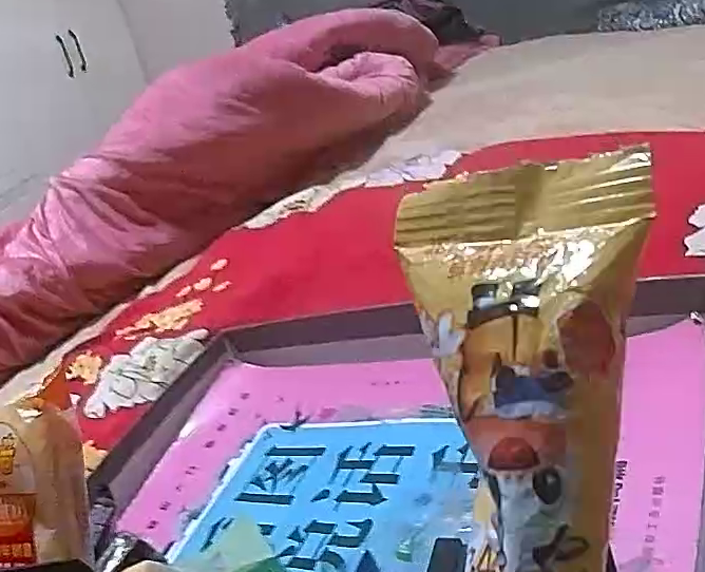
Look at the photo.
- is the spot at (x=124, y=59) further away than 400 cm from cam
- No.
